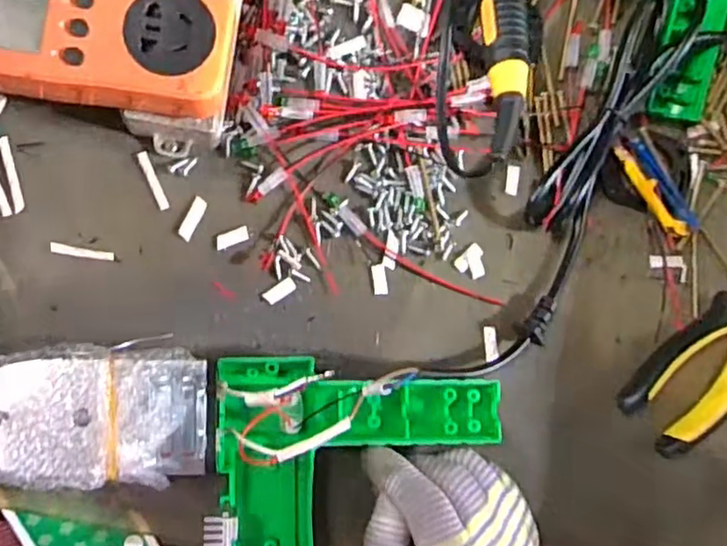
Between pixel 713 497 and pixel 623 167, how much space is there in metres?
0.210

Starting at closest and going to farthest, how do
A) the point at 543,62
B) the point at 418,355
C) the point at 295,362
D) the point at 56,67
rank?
the point at 56,67, the point at 295,362, the point at 418,355, the point at 543,62

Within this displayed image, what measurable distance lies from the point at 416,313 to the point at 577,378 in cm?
10.4

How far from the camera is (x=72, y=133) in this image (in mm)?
342

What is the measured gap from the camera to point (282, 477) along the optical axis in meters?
0.346

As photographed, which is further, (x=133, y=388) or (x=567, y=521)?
(x=567, y=521)

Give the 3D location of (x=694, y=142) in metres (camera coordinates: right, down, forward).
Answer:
(0.204, -0.081, 0.432)

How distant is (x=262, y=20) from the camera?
0.362 m

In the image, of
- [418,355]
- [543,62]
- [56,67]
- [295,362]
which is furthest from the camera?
[543,62]

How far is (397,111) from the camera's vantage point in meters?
0.380

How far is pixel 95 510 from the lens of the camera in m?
0.324

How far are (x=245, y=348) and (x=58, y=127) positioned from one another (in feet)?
0.527

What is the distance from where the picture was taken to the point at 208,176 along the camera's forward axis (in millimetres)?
357

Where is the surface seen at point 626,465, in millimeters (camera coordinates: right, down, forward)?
(156, 116, 401)

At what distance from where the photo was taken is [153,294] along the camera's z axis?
1.124 ft

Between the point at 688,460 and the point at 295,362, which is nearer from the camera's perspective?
the point at 295,362

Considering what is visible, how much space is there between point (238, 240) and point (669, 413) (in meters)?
0.281

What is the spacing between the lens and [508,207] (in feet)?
1.318

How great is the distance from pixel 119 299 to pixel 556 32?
0.311m

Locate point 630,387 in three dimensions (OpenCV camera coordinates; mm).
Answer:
(159, 69, 405)

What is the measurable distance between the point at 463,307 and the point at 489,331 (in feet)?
0.067

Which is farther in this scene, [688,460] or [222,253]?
[688,460]

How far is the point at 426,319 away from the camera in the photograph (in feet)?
1.255
